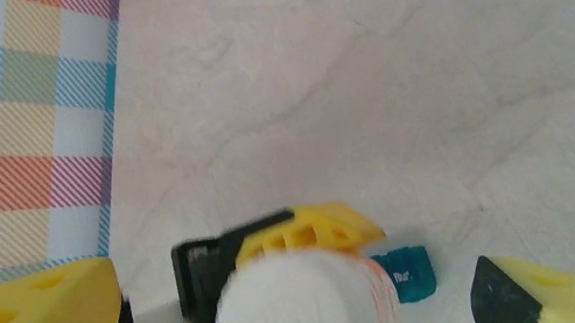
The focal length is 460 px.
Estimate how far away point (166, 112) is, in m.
0.67
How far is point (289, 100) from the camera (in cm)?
49.5
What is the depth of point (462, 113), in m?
0.36
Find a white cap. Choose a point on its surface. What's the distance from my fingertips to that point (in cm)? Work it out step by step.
Where the fingertips would meet: pixel (295, 280), depth ≈ 9.3 cm
White cap: pixel (297, 322), depth ≈ 12.2 cm
Forward = object depth - fingertip depth = 12.2 - 9.3 = 2.9 cm
Right of the fingertips ≈ 0.1 cm
Down from the fingertips ≈ 2.2 cm
Straight-line distance = sqrt(forward^2 + right^2 + down^2) = sqrt(2.9^2 + 0.1^2 + 2.2^2) = 3.6 cm
